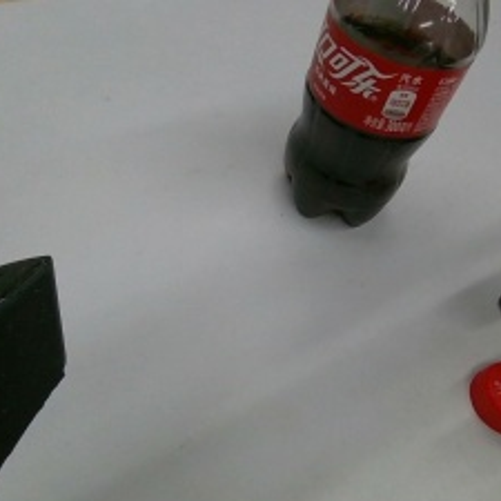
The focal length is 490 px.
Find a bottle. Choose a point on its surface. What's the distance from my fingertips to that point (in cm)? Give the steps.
Where the fingertips would meet: at (304, 299), depth ≈ 11.4 cm
Bottle: at (399, 47), depth ≈ 17.3 cm
Ahead = object depth - fingertip depth = 17.3 - 11.4 = 5.9 cm
Right of the fingertips ≈ 3.9 cm
Down from the fingertips ≈ -8.6 cm
Distance = √(ahead² + right² + down²) = √(5.9² + 3.9² + (-8.6)²) = 11.1 cm
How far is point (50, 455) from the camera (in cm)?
17.1
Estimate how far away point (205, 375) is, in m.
0.198
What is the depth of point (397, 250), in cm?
25.3
